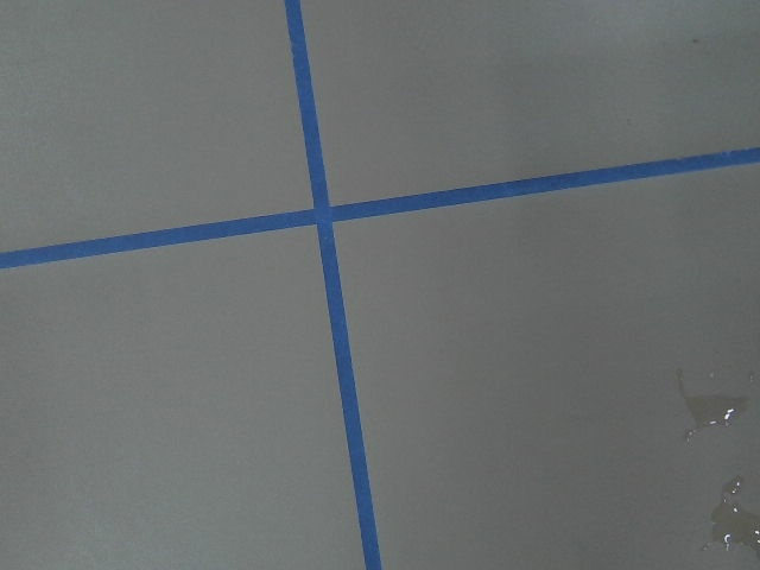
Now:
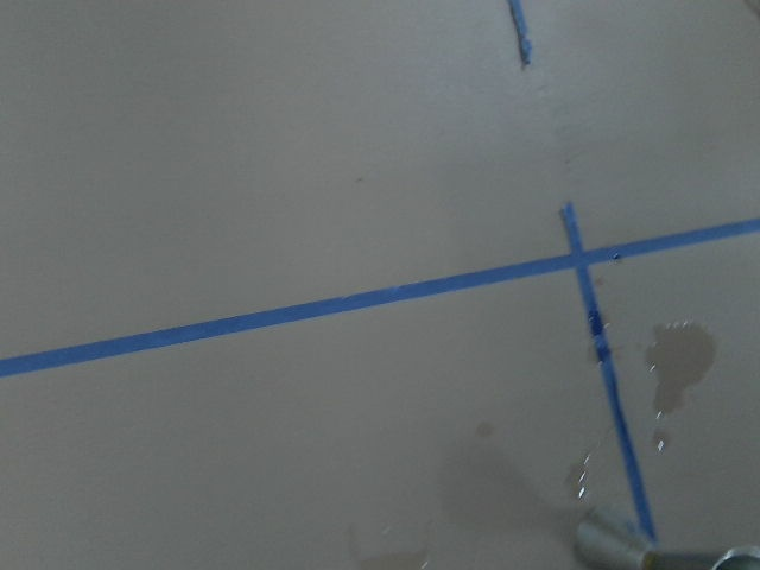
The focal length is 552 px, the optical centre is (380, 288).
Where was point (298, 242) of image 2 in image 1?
[635, 103]
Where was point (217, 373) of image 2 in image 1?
[560, 225]
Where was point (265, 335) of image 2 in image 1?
[603, 192]
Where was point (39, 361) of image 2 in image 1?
[408, 207]
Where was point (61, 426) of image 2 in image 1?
[428, 265]
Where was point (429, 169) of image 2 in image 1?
out of view
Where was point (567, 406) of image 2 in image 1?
out of view
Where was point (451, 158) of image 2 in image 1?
out of view
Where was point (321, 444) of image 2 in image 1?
[653, 296]
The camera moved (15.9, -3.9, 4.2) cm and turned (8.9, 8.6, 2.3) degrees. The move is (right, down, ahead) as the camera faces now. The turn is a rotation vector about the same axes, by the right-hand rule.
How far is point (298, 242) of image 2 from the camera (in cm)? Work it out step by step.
Match in image 1: (635, 103)
Lens distortion: small
Without the rotation = (635, 103) rotated by (-8.9, -8.6, -2.3) degrees = (528, 194)
Shift in x = 528 - 298 = 230 px
Pixels from centre = 528 - 380 = 148 px
Depth = (focal length × move right - pixels from centre × move ahead) / shift = (552 × 15.9 - 148 × 4.2) / 230 = (8776.8 - 621.6) / 230 = 8155.2 / 230 = 35.5 cm
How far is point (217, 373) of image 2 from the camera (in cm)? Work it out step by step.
Match in image 1: (560, 225)
Lens distortion: small
Without the rotation = (560, 225) rotated by (-8.9, -8.6, -2.3) degrees = (470, 307)
Shift in x = 470 - 217 = 253 px
Pixels from centre = 470 - 380 = 90 px
Depth = (focal length × move right - pixels from centre × move ahead) / shift = (552 × 15.9 - 90 × 4.2) / 253 = (8776.8 - 378) / 253 = 8398.8 / 253 = 33.2 cm
